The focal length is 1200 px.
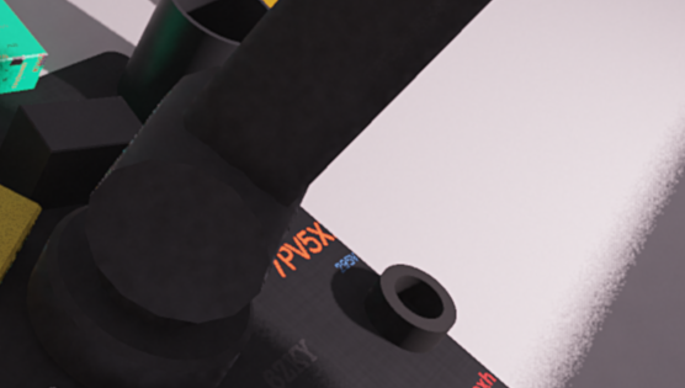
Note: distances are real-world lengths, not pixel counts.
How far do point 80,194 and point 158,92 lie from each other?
9.3cm

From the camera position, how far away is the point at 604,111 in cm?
102.9

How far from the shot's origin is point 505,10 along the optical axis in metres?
1.084

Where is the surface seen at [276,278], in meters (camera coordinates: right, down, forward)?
(-0.036, 0.047, 0.661)

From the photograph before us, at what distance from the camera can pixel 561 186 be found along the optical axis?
35.29 inches

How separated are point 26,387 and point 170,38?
0.747 feet

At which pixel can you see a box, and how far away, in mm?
(64, 148), 581 mm

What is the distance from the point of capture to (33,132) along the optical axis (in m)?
0.582

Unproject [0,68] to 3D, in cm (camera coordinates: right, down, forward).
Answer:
(-18.5, -6.8, 64.1)

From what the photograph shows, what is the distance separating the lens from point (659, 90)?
1.121m

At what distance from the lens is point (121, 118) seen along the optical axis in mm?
619

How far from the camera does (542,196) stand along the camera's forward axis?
0.872 metres

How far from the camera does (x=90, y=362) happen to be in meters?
0.528
